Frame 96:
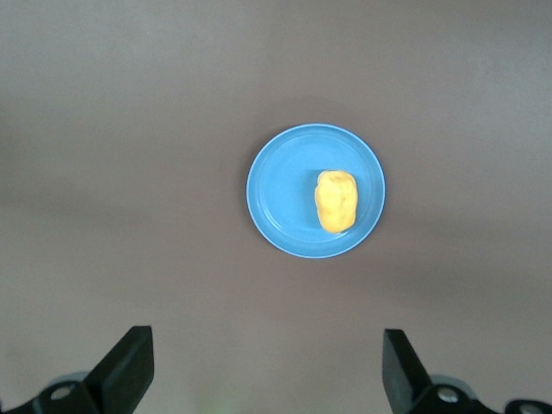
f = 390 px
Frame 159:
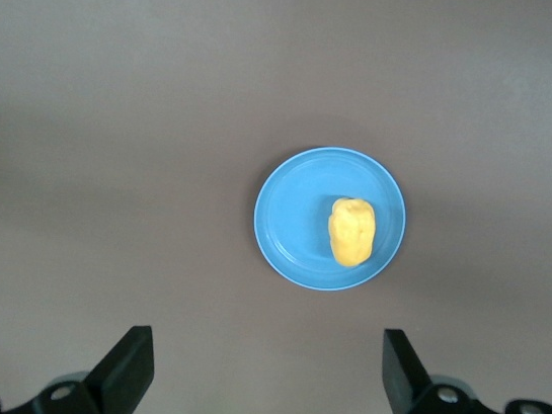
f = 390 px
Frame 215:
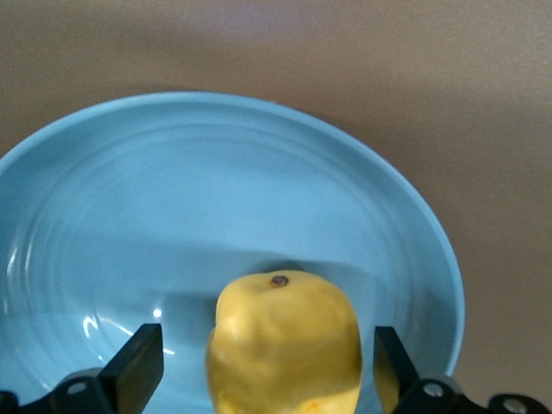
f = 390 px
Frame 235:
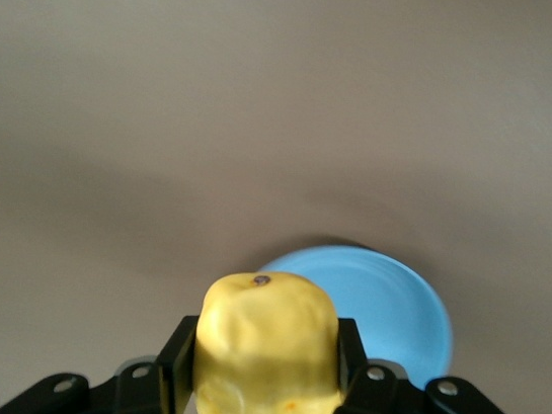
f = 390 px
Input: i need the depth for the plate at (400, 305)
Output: About 0.341 metres
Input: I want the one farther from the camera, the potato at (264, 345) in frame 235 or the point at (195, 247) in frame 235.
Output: The point at (195, 247) in frame 235
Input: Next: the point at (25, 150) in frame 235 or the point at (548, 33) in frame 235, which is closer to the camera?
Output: The point at (548, 33) in frame 235
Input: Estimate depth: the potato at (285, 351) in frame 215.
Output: About 0.128 metres
